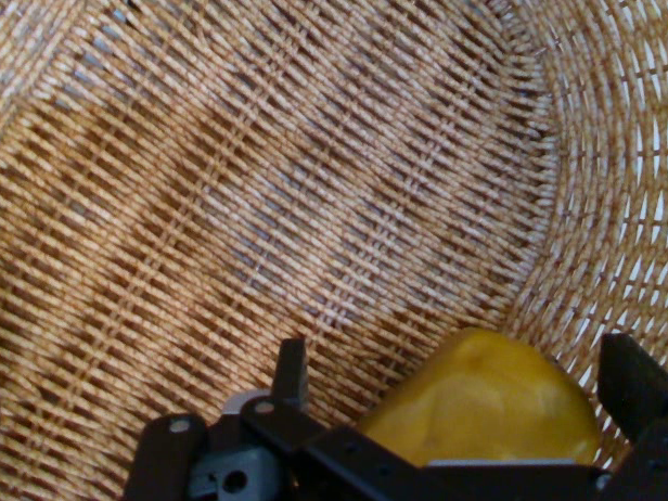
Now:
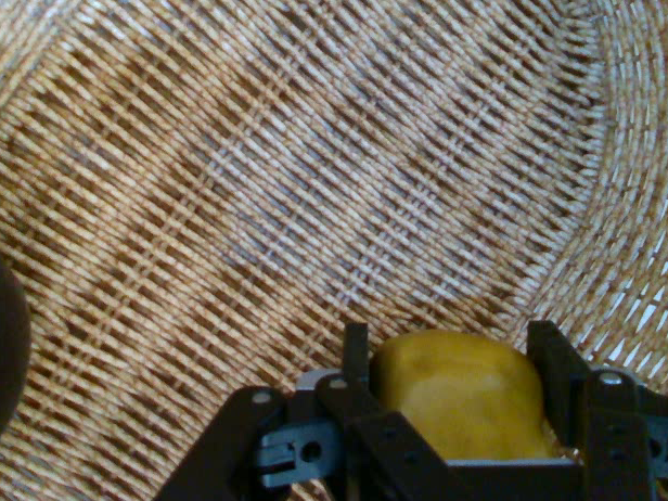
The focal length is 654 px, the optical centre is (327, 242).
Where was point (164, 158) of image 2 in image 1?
[125, 221]
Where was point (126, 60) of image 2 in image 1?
[84, 130]
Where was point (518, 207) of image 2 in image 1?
[478, 241]
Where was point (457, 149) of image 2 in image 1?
[412, 189]
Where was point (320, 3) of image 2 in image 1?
[268, 62]
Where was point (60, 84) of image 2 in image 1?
[21, 158]
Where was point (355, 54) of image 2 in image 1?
[306, 107]
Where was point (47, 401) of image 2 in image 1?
[22, 467]
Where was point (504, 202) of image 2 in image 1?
[463, 237]
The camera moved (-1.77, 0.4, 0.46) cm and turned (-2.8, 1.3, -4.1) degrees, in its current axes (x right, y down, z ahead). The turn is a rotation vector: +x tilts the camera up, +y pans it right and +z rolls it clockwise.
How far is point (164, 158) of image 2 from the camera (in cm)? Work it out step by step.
Match in image 1: (125, 221)
Lens distortion: small
Without the rotation = (125, 221) rotated by (2.8, -1.3, 4.1) degrees = (111, 174)
Parallax in x = 111 - 164 = -53 px
Pixels from centre = 111 - 327 = -216 px
Depth = (focal length · move right - pixels from centre · move ahead) / parallax = (654 · (-1.77) - (-216) · 0.46) / (-53) = (-1157.58 - (-99.36)) / (-53) = -1058.22 / (-53) = 20.0 cm
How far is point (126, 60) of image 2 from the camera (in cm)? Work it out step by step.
Match in image 1: (84, 130)
Lens distortion: small
Without the rotation = (84, 130) rotated by (2.8, -1.3, 4.1) degrees = (74, 78)
Parallax in x = 74 - 126 = -52 px
Pixels from centre = 74 - 327 = -253 px
Depth = (focal length · move right - pixels from centre · move ahead) / parallax = (654 · (-1.77) - (-253) · 0.46) / (-52) = (-1157.58 - (-116.38)) / (-52) = -1041.2 / (-52) = 20.0 cm
